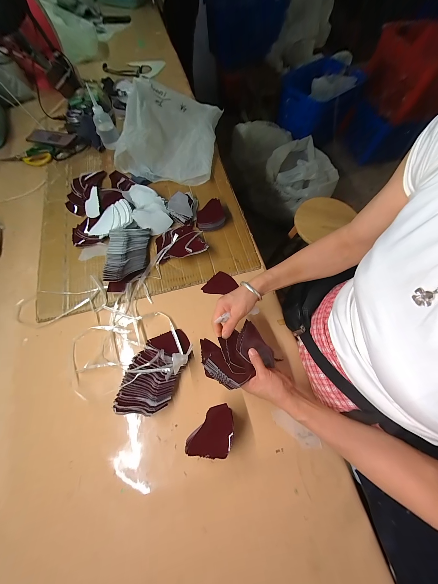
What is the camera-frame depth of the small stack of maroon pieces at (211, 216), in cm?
61.7
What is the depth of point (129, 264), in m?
0.52
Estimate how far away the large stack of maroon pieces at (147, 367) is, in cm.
44.5
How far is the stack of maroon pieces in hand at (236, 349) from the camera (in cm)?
40.8
